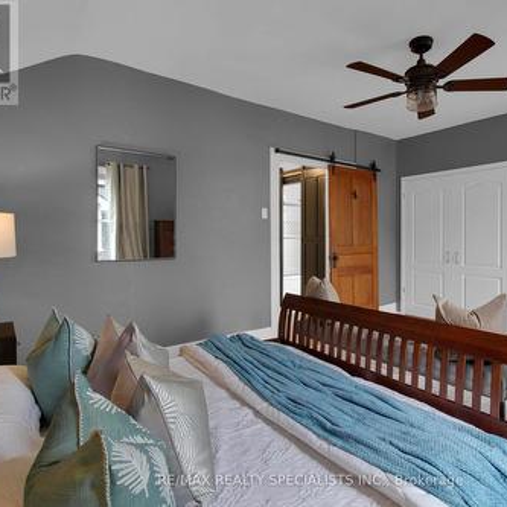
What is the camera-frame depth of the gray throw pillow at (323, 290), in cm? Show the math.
Opposite edges: (304, 292), (339, 299)
Physical size across the line of sight ≈ 26.2 cm
Size in pixels = √((339 - 304)² + (299 - 292)²) = 36 px
Focal length ≈ 390 px
Distance from the camera = focal length · physical size / size in pixels = 390 · 26.2 / 36 = 283.8 cm
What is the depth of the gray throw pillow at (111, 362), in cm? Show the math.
Opposite edges: (130, 321), (103, 396)
Physical size across the line of sight ≈ 27.9 cm
Size in pixels = √((130 - 103)² + (396 - 321)²) = 80 px
Distance from the camera = focal length · physical size / size in pixels = 390 · 27.9 / 80 = 136.0 cm
